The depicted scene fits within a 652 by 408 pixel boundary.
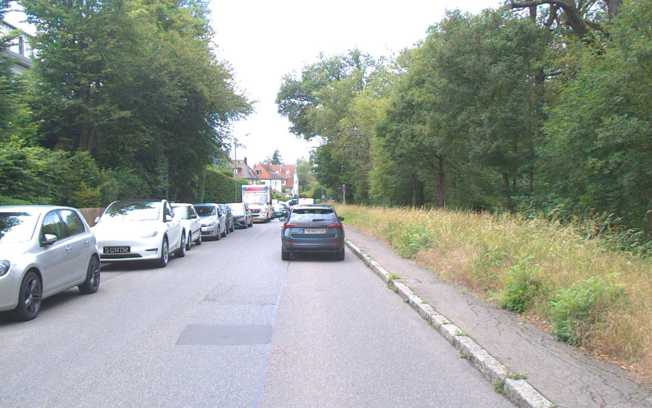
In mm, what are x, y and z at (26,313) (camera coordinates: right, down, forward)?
(-3914, 1361, 8245)

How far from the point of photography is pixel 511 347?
20.9 feet

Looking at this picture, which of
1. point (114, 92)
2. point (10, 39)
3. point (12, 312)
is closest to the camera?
point (12, 312)

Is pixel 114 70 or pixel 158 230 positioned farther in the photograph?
pixel 114 70

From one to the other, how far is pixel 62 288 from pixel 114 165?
19201mm

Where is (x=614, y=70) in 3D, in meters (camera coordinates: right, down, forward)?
(7.29, -3.23, 16.15)

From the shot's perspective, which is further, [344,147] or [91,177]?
[344,147]

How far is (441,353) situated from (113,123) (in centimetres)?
2070

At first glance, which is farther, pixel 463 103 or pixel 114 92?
pixel 114 92

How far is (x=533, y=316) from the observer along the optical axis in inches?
323

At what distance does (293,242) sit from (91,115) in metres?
12.4

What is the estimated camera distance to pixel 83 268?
1027cm

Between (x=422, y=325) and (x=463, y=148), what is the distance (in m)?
16.4

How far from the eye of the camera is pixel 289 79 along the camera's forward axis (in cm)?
7740

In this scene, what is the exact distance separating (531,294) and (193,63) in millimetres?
21706

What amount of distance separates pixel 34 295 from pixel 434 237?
32.7 feet

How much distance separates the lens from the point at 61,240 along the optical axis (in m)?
9.49

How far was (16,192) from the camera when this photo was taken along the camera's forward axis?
18883 millimetres

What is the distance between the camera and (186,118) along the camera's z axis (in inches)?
1217

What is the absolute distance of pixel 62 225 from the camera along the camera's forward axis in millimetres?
9922

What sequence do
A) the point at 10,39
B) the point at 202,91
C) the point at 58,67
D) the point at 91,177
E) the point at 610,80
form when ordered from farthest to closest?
the point at 202,91 → the point at 58,67 → the point at 91,177 → the point at 610,80 → the point at 10,39

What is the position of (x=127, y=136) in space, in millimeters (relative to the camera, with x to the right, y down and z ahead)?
(-8021, -2613, 25560)

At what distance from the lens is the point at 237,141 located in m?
37.0
